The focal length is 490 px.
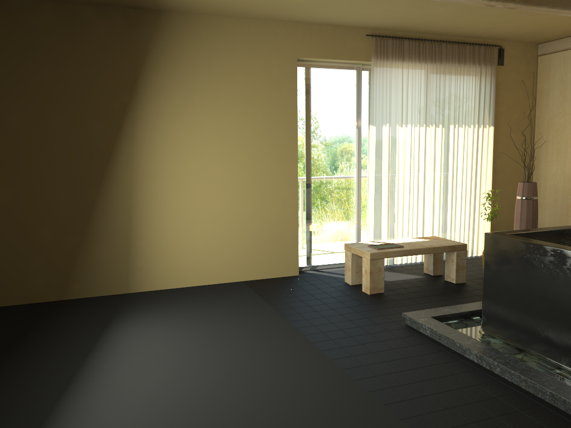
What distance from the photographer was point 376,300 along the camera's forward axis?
14.6 feet

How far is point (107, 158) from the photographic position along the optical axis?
4.58 m

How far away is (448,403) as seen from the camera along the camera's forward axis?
8.62ft

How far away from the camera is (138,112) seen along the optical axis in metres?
4.63

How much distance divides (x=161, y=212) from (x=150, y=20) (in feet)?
5.90

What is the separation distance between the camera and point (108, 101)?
453cm

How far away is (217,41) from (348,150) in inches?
73.9

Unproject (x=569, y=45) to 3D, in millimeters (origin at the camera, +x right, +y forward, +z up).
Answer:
(3346, 5835, 1895)

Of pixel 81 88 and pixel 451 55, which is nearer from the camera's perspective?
pixel 81 88

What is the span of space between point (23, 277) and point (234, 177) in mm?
2137

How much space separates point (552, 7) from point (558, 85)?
84.5 inches

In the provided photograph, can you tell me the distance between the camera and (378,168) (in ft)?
18.3

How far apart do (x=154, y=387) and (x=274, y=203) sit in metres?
2.66

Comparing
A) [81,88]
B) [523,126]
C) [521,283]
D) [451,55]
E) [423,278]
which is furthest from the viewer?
[523,126]

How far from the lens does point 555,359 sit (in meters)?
3.02

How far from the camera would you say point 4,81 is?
4226 millimetres

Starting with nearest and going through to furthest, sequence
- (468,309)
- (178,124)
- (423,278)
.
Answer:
1. (468,309)
2. (178,124)
3. (423,278)

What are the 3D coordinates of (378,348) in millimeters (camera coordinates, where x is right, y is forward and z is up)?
(637, 3373, -966)

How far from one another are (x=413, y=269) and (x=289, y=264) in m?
1.44

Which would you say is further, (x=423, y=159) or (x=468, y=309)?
(x=423, y=159)

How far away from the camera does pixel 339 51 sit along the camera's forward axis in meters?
5.29

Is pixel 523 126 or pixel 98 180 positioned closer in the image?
pixel 98 180

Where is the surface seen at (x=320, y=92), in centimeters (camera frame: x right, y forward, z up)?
(39, 545, 125)
